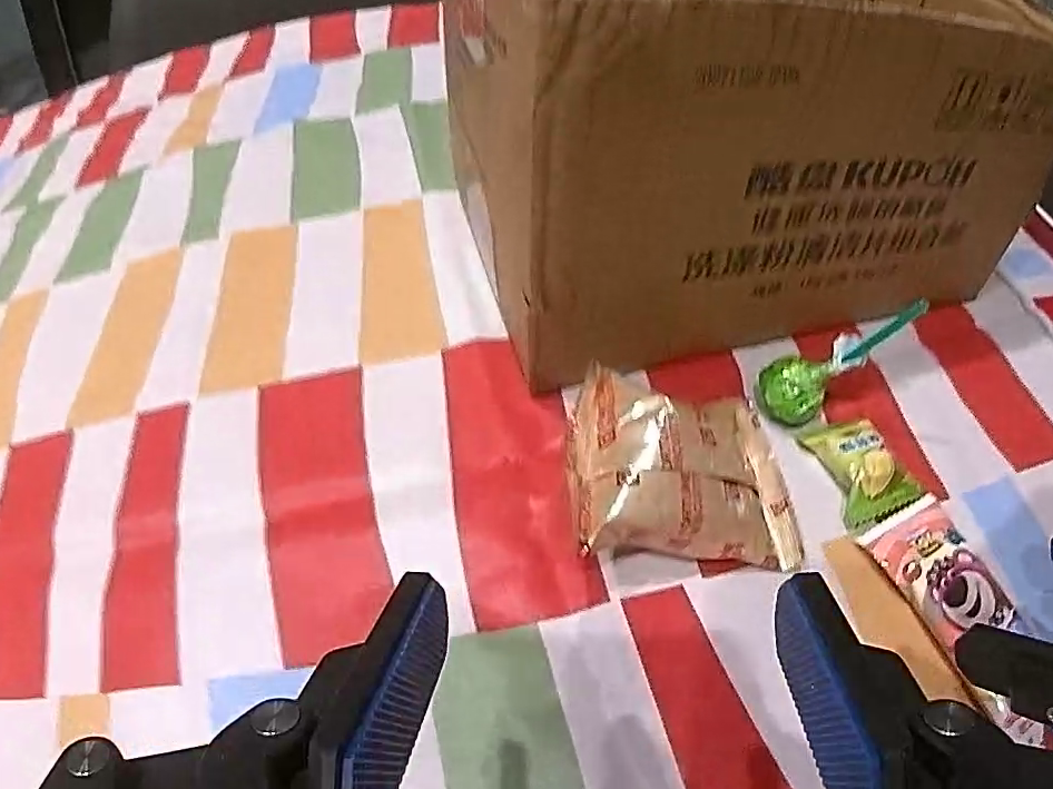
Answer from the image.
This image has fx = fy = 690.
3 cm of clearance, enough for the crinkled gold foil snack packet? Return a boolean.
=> False
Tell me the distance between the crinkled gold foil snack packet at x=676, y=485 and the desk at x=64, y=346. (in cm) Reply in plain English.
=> The real-world distance between the crinkled gold foil snack packet and the desk is approximately 29.5 cm.
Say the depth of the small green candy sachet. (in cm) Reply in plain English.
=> The small green candy sachet lies at roughly 22.7 cm from the camera.
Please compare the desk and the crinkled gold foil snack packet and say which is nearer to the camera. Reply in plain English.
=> The nearer to the camera, of the desk and the crinkled gold foil snack packet, is the crinkled gold foil snack packet.
